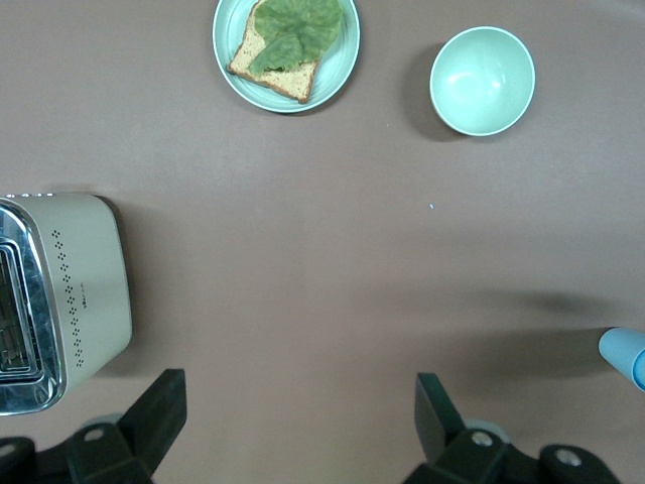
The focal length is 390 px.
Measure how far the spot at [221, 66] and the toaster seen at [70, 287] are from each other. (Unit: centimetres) ~34.3 cm.
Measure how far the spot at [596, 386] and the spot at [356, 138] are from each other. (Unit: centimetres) ~54.5 cm.
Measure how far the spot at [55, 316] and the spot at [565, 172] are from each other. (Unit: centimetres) ~69.4 cm.
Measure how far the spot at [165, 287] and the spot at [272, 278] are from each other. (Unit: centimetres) ~16.8 cm.
